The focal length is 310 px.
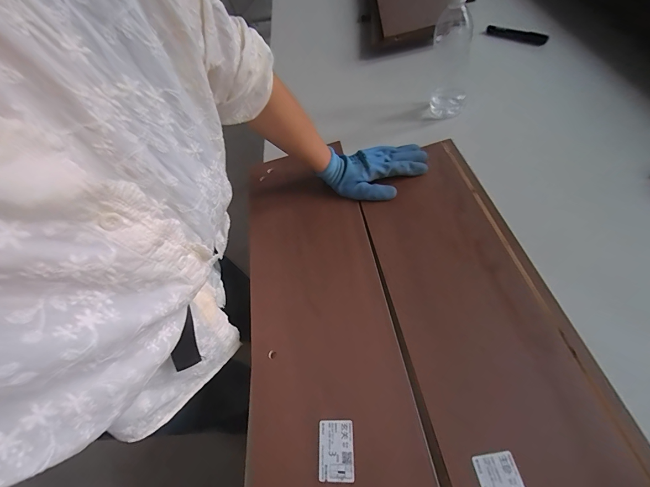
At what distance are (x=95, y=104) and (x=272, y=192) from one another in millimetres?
462

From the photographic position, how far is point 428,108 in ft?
2.20

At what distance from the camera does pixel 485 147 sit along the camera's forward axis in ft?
3.41

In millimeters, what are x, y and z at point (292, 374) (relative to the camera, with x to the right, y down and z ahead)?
(-44, 178, 427)

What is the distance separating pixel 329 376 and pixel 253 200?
1.232 feet

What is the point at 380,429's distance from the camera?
371 millimetres

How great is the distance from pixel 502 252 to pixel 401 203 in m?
0.17

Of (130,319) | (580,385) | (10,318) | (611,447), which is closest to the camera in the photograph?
(10,318)

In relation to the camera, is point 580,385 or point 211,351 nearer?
point 580,385

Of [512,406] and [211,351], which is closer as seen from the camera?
[512,406]

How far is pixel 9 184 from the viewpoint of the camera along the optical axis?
0.14 metres

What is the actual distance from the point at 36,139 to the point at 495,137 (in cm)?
115.4

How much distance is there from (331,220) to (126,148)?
38.0 cm

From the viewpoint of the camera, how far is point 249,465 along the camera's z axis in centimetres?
38.9

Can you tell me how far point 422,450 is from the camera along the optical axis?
0.35 metres

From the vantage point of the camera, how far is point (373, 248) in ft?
1.63

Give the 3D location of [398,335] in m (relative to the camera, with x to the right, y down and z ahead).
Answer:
(0.099, 0.124, 0.420)

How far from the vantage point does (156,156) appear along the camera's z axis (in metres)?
0.22

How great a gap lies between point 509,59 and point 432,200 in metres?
0.58

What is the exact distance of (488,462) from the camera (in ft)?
1.09

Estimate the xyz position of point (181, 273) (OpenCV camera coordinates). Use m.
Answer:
(-0.118, 0.024, 0.258)

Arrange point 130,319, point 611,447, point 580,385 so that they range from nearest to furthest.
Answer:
1. point 130,319
2. point 611,447
3. point 580,385

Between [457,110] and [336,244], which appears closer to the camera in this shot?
[336,244]
